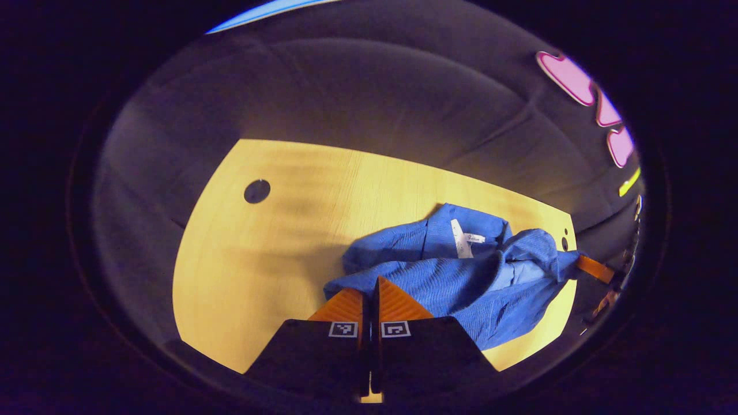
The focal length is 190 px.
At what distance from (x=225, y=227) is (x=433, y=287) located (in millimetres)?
385

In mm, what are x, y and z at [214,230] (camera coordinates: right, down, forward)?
(-325, 45, 286)

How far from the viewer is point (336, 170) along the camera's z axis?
1.243 feet

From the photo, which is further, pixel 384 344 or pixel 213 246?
pixel 213 246

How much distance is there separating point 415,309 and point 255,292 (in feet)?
0.978

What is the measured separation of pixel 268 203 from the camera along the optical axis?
32.9 centimetres

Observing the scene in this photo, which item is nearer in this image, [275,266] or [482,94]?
[482,94]

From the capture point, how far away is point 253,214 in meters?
0.315

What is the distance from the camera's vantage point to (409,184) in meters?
0.381

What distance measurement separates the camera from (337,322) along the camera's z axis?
71 mm

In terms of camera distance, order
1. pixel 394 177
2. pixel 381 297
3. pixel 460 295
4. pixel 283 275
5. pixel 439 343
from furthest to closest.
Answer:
pixel 394 177, pixel 283 275, pixel 460 295, pixel 381 297, pixel 439 343

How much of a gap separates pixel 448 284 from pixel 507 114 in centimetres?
28.8

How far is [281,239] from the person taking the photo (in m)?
0.302

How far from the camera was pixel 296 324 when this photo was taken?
66 millimetres

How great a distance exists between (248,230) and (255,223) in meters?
0.022

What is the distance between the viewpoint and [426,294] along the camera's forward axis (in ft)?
0.518

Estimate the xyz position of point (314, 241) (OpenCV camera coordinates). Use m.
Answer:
(-0.095, 0.058, 0.312)

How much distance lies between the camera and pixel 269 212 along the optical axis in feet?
1.052

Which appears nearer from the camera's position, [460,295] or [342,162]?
[460,295]

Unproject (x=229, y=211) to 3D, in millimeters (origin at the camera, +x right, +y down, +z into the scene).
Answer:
(-294, -1, 309)

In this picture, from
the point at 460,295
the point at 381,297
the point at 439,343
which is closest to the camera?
the point at 439,343

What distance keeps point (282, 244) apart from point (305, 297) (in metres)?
0.113

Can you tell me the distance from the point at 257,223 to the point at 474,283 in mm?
366
